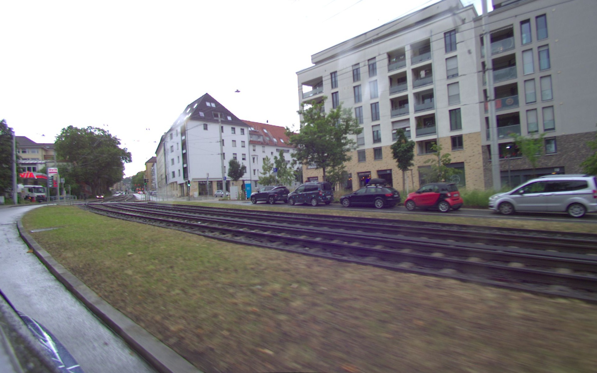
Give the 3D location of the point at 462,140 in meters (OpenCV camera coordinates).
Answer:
(20.87, -5.37, 38.38)

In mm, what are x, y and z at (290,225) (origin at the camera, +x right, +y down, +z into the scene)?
(-111, 1476, 11715)

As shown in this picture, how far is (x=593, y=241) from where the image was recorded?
715cm

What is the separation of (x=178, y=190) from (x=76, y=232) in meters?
67.4

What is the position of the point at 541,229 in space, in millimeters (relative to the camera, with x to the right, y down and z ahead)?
(6919, 1201, 8684)

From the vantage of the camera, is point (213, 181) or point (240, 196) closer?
point (240, 196)

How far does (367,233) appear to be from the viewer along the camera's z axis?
9213 millimetres

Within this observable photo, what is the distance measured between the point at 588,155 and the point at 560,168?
2.21 metres

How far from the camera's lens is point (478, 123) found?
3311 cm

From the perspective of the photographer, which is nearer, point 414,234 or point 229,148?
point 414,234

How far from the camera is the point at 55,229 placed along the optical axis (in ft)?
36.0

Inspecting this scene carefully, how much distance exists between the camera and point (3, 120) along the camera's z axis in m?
46.6

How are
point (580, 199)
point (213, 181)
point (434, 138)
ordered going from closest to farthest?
1. point (580, 199)
2. point (434, 138)
3. point (213, 181)

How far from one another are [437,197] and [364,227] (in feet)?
24.4

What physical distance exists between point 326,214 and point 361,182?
31.6 m

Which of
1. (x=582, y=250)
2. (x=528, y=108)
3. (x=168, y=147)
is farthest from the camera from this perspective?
(x=168, y=147)

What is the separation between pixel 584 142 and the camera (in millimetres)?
27833

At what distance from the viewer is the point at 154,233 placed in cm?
886

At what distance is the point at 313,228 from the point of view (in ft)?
32.8

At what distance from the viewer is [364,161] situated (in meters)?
42.1

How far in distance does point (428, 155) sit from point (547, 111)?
1137cm

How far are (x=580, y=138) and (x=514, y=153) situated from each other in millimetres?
5069
